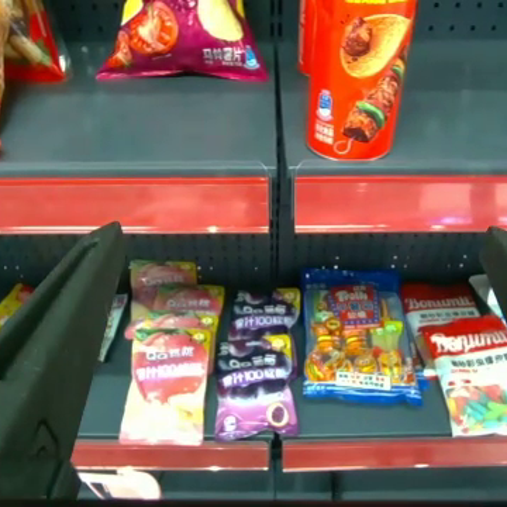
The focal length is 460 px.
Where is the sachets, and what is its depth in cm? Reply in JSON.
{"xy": [249, 380], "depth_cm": 64.9}
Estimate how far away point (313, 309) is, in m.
0.719
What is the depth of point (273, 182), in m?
0.330
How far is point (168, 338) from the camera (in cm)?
68.3
